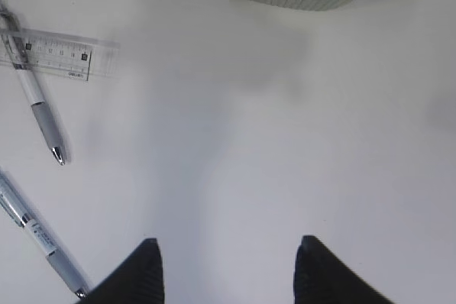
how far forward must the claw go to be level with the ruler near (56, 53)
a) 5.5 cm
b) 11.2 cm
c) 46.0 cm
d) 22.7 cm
d)
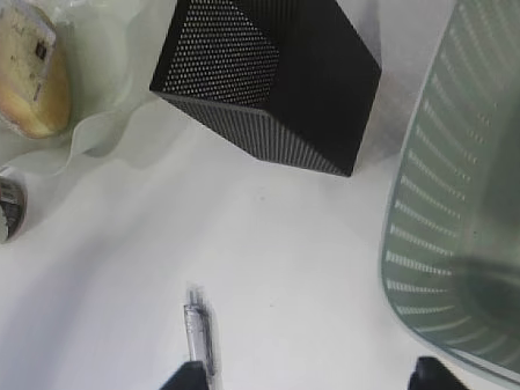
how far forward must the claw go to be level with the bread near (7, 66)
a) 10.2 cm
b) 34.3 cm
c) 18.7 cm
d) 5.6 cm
b)
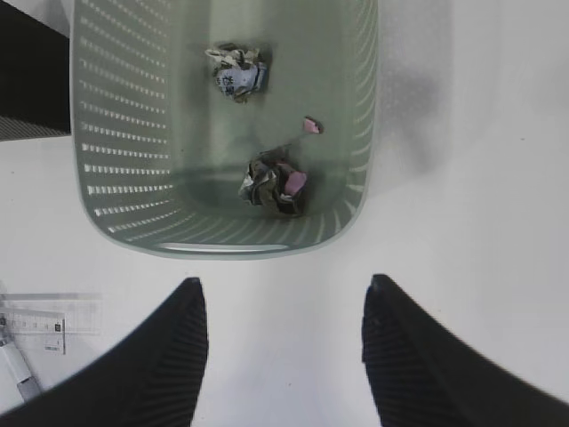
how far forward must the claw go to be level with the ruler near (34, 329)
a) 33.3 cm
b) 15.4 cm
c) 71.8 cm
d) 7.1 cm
b)
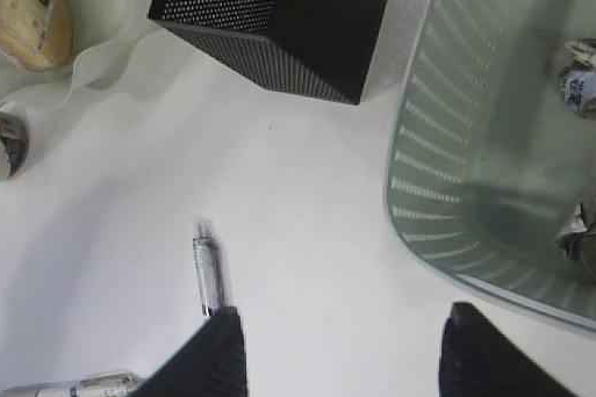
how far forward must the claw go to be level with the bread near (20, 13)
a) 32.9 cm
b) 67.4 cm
a)
